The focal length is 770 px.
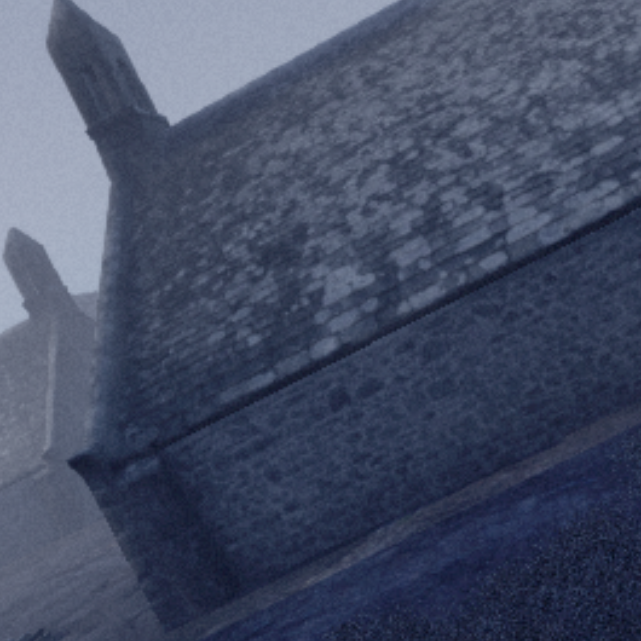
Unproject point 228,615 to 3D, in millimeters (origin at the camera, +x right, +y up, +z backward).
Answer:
(-1351, -4530, -12609)

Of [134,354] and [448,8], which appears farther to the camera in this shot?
[448,8]

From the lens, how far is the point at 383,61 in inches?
657

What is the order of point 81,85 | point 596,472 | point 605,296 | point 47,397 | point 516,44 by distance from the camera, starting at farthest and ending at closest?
point 47,397, point 81,85, point 516,44, point 605,296, point 596,472

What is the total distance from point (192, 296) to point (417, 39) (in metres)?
7.48

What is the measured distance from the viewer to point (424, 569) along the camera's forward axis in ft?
33.4

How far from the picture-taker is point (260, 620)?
38.3 ft

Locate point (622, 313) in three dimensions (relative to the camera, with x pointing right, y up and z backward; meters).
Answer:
(4.75, 0.14, -11.67)

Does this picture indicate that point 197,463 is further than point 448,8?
No

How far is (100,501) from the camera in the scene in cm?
1339

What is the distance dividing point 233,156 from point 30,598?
553 inches

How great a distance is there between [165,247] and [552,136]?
8148 mm

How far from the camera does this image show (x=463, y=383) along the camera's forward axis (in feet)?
40.4

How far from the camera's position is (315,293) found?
13447mm

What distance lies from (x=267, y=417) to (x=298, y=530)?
77.2 inches

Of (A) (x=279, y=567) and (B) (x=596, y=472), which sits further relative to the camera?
(A) (x=279, y=567)

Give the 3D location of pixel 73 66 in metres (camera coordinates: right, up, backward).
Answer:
(-5.79, 6.13, -18.81)

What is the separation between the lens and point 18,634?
19.3 metres

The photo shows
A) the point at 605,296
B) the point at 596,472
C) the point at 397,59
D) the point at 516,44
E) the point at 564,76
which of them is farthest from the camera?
the point at 397,59

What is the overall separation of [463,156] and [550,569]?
826cm

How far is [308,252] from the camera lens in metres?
14.1

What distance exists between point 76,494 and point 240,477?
20581mm

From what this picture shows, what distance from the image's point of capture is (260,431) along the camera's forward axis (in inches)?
515
